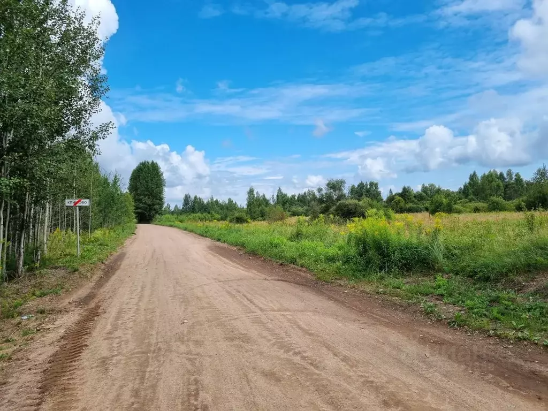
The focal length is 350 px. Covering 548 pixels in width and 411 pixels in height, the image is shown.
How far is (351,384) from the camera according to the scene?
3.93 meters

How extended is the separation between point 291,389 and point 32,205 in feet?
36.2

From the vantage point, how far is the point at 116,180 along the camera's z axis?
33.8m

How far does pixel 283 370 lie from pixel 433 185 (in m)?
81.5

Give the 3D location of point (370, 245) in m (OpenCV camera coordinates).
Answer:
(3.10, 1.29, 11.14)

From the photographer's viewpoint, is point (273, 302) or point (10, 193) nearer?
point (273, 302)

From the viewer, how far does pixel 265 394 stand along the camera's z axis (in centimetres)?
377

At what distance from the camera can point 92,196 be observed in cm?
2334

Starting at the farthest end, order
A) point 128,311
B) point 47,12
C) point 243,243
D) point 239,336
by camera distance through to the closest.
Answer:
point 243,243
point 47,12
point 128,311
point 239,336

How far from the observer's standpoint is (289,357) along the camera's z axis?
4668 millimetres

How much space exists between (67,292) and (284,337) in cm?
699

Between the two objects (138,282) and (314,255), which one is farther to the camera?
(314,255)

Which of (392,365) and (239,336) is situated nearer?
(392,365)

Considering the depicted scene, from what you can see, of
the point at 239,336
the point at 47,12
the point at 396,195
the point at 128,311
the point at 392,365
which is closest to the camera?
the point at 392,365

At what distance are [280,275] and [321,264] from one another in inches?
61.0

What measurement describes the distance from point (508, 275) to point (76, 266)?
13.1 meters

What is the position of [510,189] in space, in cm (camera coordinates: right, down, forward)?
(4611, -318, 6719)

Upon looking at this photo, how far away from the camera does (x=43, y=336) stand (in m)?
6.00

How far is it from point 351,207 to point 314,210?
10100mm

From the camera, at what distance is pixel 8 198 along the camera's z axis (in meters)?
8.89

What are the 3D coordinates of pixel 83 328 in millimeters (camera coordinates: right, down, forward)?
(-3426, 2215, 6195)

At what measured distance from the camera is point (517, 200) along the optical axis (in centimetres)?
3002

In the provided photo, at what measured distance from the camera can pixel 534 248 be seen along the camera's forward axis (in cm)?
827
